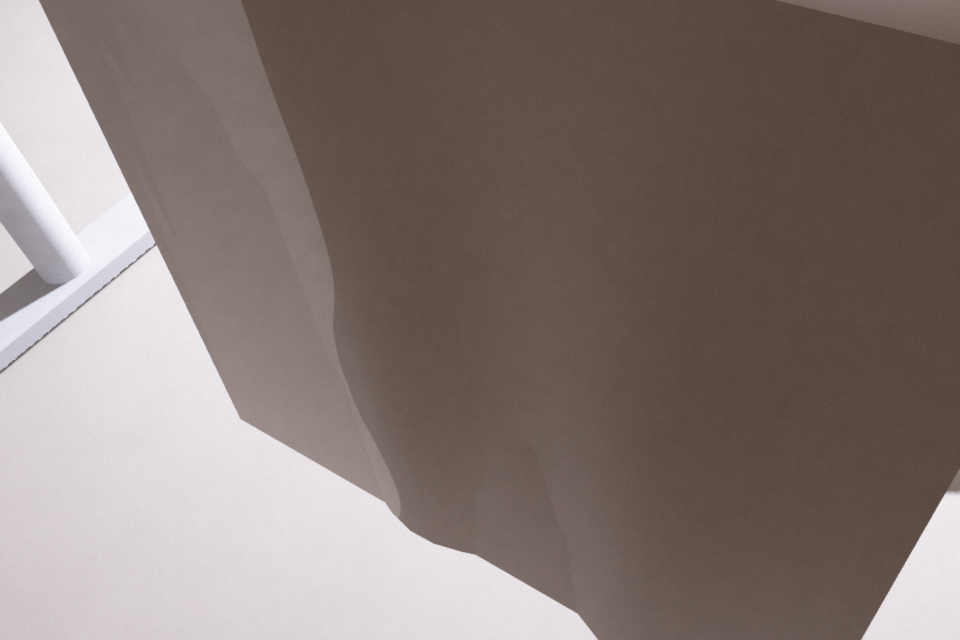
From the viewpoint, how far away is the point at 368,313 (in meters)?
0.185

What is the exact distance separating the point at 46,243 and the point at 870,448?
35.8cm

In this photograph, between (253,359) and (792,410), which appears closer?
(792,410)

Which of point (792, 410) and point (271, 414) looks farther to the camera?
point (271, 414)

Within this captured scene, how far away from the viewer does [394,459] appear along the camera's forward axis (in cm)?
23.1

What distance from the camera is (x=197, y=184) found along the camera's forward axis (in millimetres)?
199

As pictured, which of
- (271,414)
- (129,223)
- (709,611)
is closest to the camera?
(709,611)

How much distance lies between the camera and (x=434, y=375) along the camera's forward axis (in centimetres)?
18.9

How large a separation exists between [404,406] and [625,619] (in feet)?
0.237

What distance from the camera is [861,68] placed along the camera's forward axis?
0.280ft

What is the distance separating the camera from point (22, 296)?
397 millimetres

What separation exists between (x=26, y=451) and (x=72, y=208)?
14.8 centimetres

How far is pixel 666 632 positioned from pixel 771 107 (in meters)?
0.138

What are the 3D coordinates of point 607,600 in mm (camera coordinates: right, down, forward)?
(30, 66, 209)

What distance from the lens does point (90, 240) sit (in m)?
0.416

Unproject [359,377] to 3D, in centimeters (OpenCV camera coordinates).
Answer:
(-2.9, 1.4, 21.1)

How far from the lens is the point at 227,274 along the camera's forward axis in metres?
0.223

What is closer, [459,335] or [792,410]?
[792,410]

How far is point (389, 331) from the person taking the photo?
0.185m

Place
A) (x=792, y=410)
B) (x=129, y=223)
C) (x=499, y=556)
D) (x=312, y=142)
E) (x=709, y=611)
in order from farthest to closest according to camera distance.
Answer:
1. (x=129, y=223)
2. (x=499, y=556)
3. (x=709, y=611)
4. (x=312, y=142)
5. (x=792, y=410)

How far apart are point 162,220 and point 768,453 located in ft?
0.523

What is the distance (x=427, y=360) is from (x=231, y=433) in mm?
189

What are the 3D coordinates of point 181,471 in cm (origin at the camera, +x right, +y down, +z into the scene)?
(-11.5, 5.8, 34.1)
